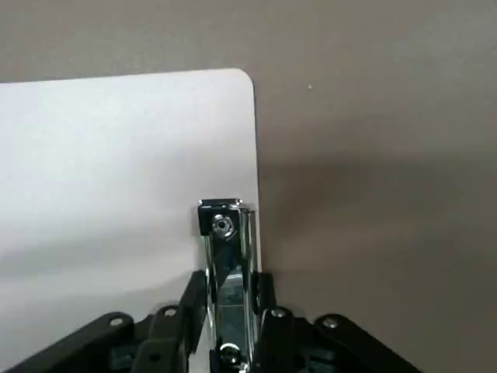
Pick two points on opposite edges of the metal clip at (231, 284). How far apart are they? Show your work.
Real span ≈ 2.2 cm
Edge pixels: (207, 287), (254, 282)
Apparent span = √((254 − 207)² + (287 − 282)²) = 47 px
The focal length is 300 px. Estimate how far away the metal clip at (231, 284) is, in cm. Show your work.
Depth = focal length × real span / apparent span = 300 × 2.2 / 47 = 14.0 cm
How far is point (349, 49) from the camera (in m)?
0.138
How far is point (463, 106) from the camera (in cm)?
14.0
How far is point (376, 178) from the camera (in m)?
0.147
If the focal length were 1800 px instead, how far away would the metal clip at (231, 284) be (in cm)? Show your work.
Depth = focal length × real span / apparent span = 1800 × 2.2 / 47 = 84.3 cm
